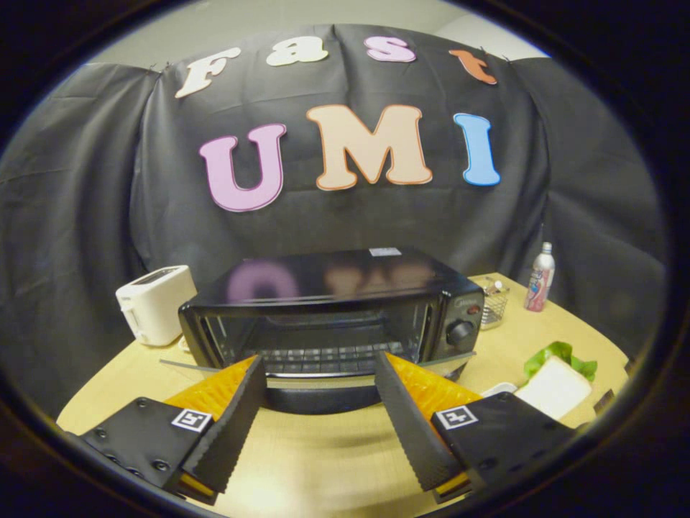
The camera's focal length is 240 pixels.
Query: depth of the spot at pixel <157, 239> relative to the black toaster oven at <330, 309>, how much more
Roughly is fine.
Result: approximately 45 centimeters
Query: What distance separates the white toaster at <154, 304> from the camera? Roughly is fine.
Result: approximately 35 centimeters
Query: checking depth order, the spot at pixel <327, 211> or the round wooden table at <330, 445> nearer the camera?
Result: the round wooden table at <330, 445>
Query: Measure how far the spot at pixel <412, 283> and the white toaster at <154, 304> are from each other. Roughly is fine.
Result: approximately 46 centimeters
